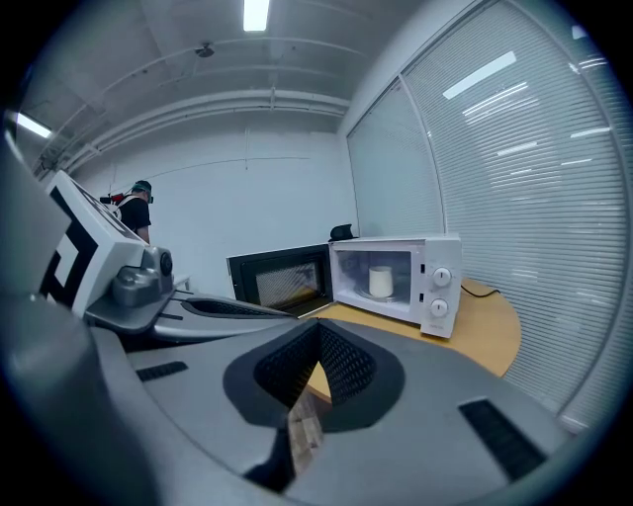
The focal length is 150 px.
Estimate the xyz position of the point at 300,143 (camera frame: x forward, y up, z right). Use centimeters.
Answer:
(197.9, 160.9, -27.4)

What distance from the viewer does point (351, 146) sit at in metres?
1.798

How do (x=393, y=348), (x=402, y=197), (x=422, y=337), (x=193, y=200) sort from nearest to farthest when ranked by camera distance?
(x=393, y=348) → (x=422, y=337) → (x=402, y=197) → (x=193, y=200)

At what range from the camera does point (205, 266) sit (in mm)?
1713

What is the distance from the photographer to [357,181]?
1.821m

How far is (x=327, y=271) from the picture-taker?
0.582m

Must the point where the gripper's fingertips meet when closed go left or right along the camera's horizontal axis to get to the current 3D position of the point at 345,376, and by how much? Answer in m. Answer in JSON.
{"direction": "right", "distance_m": 0.022}

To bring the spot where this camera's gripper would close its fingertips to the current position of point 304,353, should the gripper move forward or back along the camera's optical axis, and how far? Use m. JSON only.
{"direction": "back", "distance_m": 0.025}

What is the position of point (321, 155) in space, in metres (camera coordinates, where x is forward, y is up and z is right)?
(2.057, 1.438, 0.055)

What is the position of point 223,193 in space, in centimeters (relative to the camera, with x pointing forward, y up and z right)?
(174.3, 76.3, -128.0)

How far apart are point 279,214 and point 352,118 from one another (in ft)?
5.443

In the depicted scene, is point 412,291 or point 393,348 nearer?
point 393,348

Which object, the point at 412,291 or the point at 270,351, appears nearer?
the point at 270,351

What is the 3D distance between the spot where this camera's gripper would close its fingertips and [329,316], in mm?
454

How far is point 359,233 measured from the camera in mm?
1968

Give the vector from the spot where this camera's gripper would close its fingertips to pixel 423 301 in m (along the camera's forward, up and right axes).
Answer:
(0.221, -0.081, 0.279)

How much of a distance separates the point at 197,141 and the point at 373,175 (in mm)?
2562

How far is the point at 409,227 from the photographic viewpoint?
116.1cm

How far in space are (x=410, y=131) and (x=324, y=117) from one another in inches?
72.65

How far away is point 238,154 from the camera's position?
1769 mm

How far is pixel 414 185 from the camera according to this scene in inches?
40.46

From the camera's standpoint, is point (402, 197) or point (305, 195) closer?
point (402, 197)

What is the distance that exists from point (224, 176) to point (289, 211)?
1.055 meters

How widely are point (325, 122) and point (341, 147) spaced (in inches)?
25.07

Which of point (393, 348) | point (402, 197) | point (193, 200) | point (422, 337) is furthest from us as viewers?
point (193, 200)

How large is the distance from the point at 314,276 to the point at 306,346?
18.97 inches

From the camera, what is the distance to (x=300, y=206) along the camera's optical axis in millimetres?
2003
